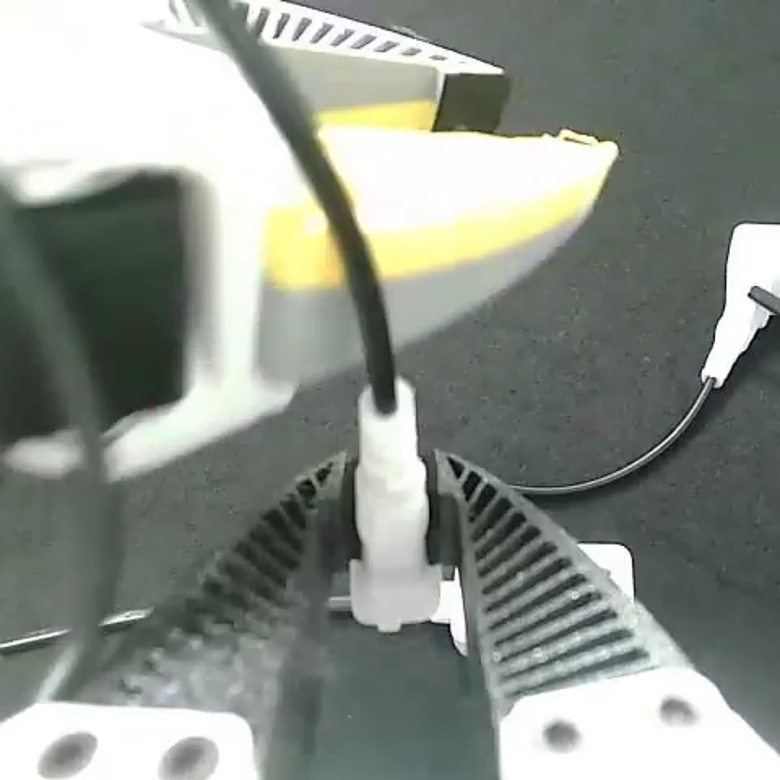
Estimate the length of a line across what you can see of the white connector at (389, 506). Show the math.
Actual size ~ 1.1 cm
Endpoints: (356, 506), (428, 506)
Size in the image = 428 - 356 = 72 px
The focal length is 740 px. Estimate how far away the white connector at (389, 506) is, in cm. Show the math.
Distance = focal length * actual size / size in the image = 740 * 1.1 / 72 = 11.3 cm
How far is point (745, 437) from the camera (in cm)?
24.3
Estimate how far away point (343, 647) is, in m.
0.213
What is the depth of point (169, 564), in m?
0.231
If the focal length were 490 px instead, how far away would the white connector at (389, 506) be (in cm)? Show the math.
Distance = focal length * actual size / size in the image = 490 * 1.1 / 72 = 7.5 cm
